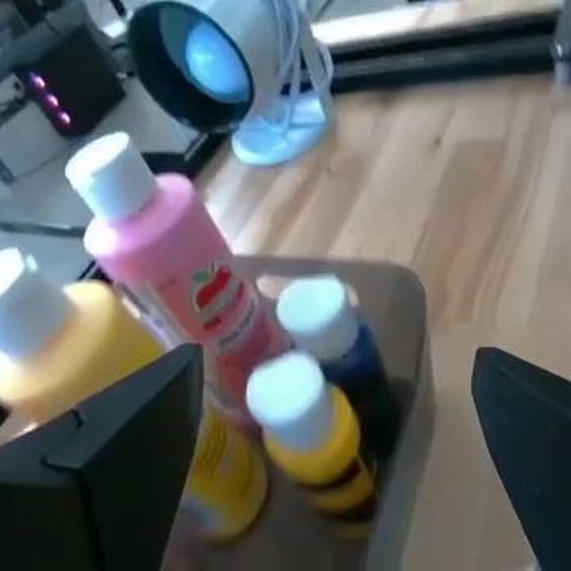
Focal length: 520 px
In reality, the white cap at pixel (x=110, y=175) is 27mm wide.
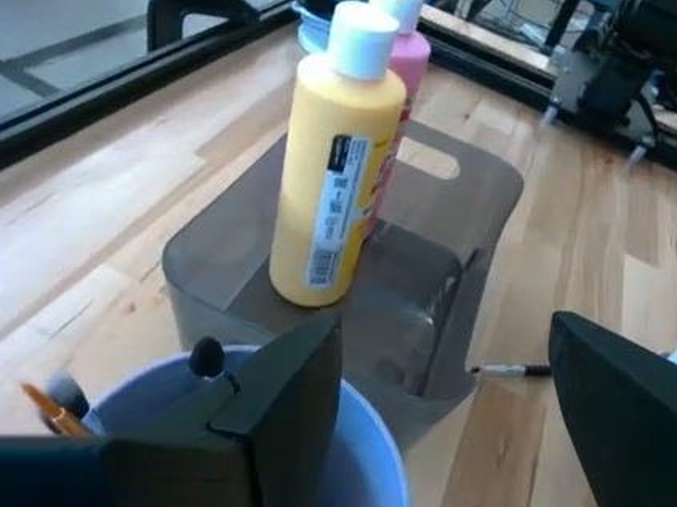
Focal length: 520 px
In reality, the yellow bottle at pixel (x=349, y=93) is 45mm wide.
